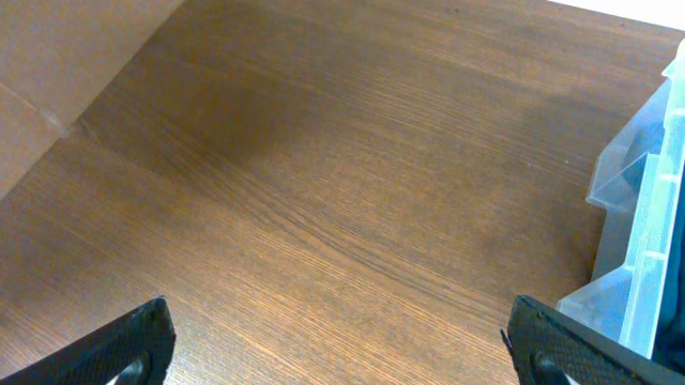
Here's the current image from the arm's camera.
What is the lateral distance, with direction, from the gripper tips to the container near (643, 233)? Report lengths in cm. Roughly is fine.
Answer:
17 cm to the right, roughly.
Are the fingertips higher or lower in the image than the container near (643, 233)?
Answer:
The fingertips are lower in the image.
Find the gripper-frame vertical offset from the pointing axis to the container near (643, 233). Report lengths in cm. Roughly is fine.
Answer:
It's 3 cm down in the gripper's frame.
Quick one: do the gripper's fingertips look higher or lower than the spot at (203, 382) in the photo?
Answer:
The gripper's fingertips are higher in the photo.
